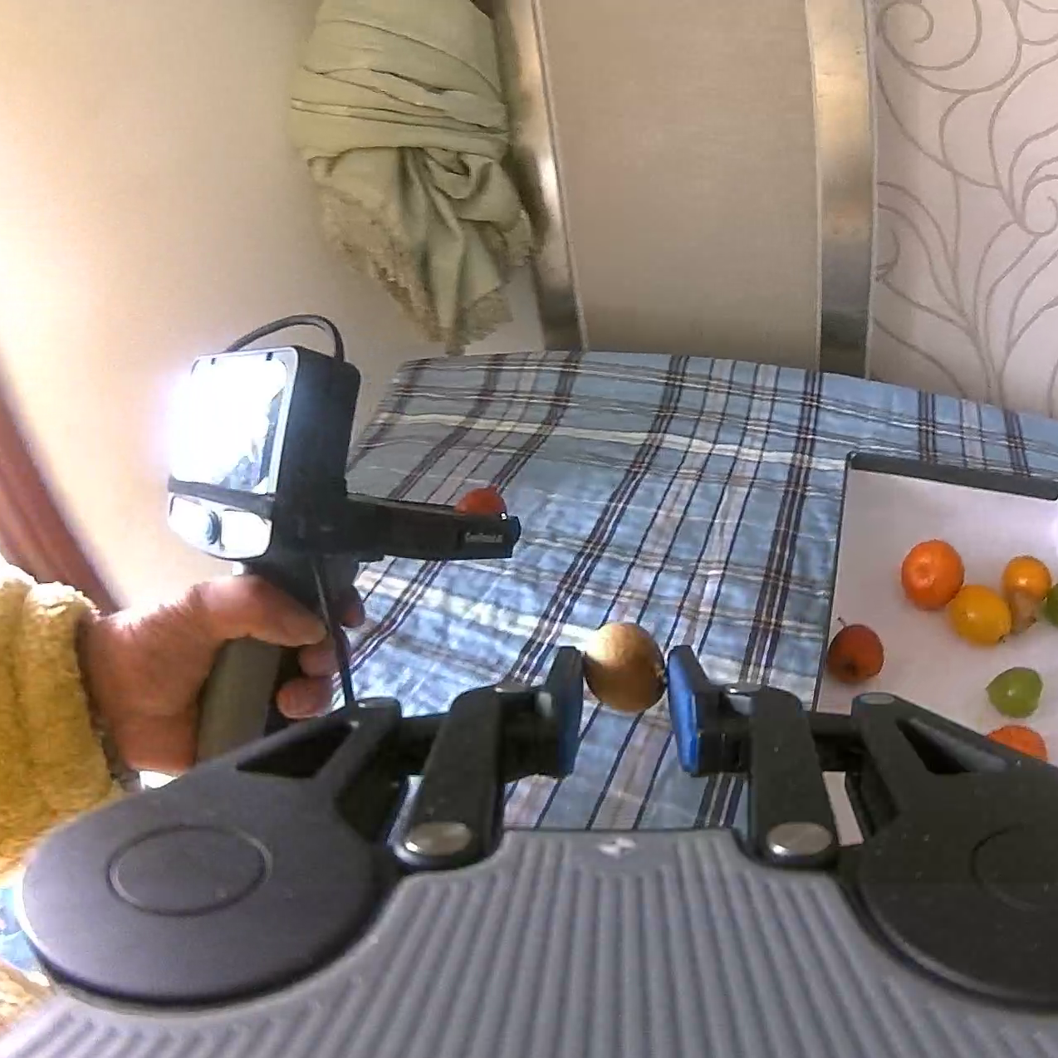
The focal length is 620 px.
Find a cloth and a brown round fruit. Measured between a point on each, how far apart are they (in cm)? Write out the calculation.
Cloth: pixel (400, 125), depth ≈ 50.1 cm
Brown round fruit: pixel (621, 658), depth ≈ 13.1 cm
Gap across the image ≈ 46.9 cm
Depth gap = 50.1 − 13.1 = 37.0 cm
Total distance = √(gap across the image² + depth gap²) = √(46.9² + 37.0²) = 59.7 cm
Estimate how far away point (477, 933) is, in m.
0.043
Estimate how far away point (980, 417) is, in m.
0.485
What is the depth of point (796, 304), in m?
0.609
